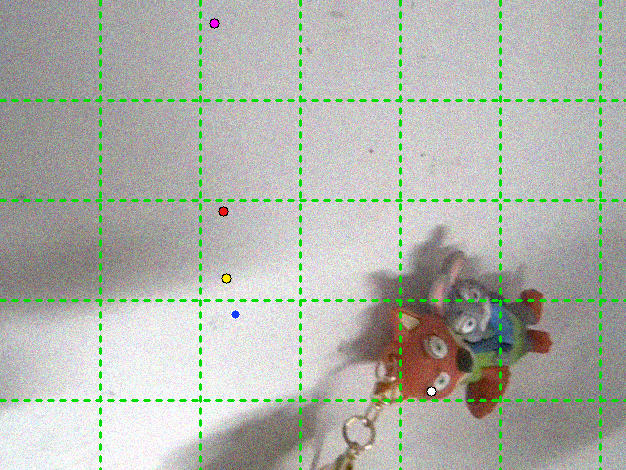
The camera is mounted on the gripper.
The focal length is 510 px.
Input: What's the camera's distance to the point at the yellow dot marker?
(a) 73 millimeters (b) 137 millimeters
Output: (b)
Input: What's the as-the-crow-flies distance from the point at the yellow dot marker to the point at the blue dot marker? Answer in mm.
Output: 10 millimeters
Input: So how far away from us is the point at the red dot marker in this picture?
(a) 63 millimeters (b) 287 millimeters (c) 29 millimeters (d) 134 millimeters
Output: (d)
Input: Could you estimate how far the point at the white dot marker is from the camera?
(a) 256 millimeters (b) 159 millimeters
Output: (b)
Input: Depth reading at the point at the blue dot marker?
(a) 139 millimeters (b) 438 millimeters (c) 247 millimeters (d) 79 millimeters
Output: (a)
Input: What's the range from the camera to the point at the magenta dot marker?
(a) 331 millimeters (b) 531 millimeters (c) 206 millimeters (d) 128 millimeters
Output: (d)
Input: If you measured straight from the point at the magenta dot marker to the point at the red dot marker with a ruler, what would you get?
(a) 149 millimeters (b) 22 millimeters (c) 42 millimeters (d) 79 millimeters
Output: (c)
